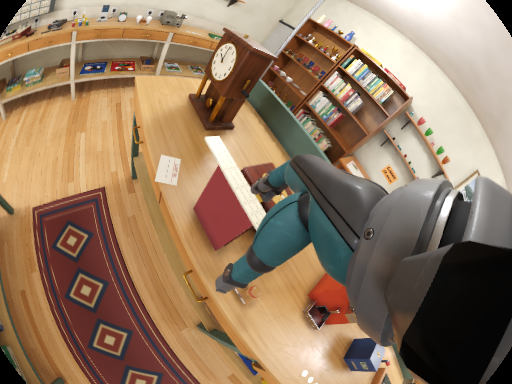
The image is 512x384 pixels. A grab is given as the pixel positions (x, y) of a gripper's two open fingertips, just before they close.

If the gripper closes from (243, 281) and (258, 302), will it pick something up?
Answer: Yes

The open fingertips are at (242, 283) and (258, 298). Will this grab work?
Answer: Yes

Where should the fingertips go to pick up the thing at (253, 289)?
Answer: [[248, 281], [251, 302]]

